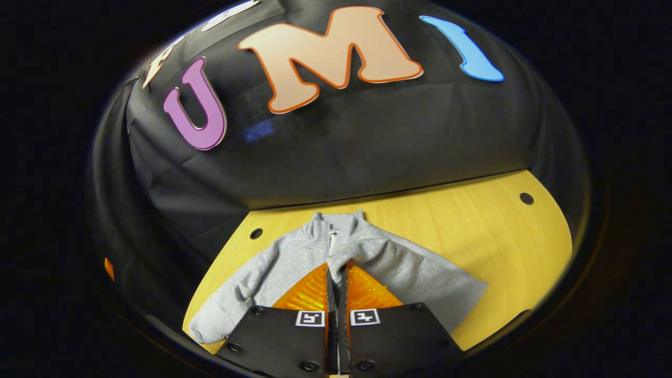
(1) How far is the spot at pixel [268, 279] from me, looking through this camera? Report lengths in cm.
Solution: 34.1 cm
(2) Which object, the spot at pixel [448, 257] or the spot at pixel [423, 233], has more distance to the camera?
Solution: the spot at pixel [423, 233]
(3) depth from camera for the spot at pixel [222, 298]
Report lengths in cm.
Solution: 27.4 cm
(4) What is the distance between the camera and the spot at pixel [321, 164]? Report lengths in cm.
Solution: 44.9 cm
